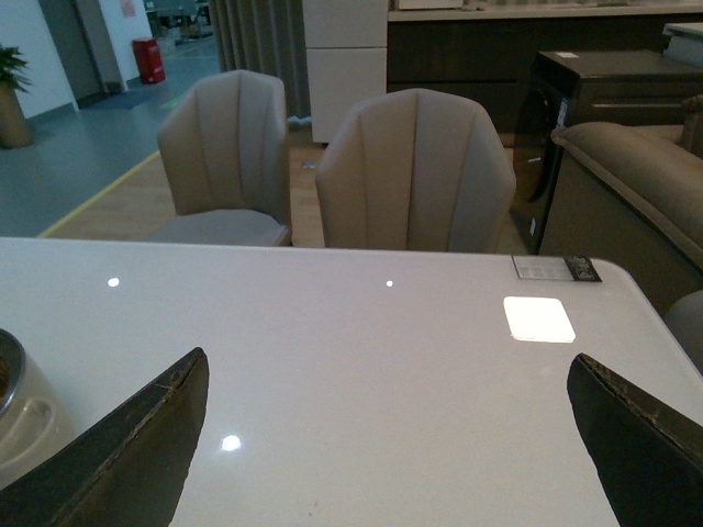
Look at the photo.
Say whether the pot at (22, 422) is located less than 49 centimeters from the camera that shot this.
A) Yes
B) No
A)
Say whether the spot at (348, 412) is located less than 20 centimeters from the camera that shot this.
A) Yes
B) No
B)
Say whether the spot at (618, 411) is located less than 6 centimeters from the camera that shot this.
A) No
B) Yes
A)
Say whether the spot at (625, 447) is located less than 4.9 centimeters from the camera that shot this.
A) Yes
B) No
B)
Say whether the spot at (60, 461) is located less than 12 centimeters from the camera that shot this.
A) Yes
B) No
A)
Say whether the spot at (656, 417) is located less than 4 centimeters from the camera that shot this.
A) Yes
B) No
B)
